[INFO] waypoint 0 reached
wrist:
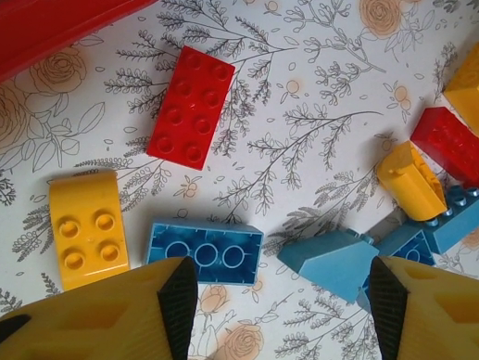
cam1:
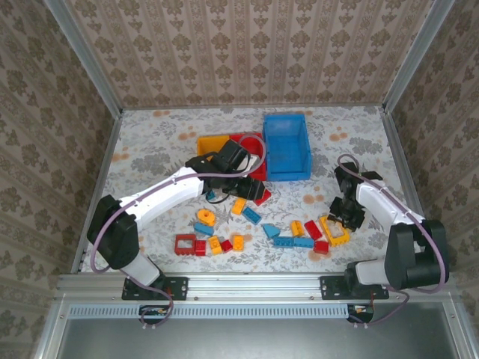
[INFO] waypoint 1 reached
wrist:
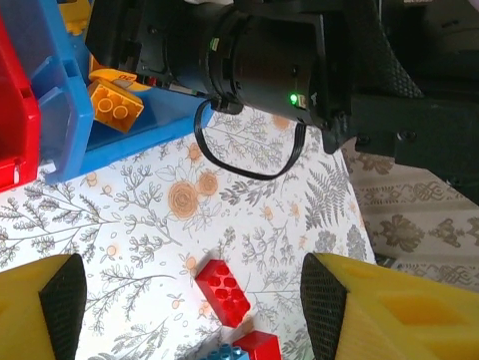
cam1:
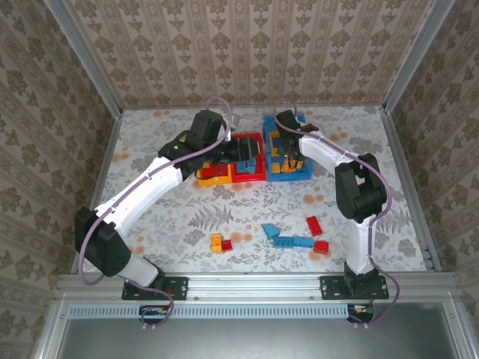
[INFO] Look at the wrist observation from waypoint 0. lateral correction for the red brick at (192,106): left
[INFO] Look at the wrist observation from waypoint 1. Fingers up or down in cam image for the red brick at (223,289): down
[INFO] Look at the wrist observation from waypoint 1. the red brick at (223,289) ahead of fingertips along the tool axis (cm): 21.6
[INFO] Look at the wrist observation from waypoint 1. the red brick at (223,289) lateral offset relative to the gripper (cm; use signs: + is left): -3.5
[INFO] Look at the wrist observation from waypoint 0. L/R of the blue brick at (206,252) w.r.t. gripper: left
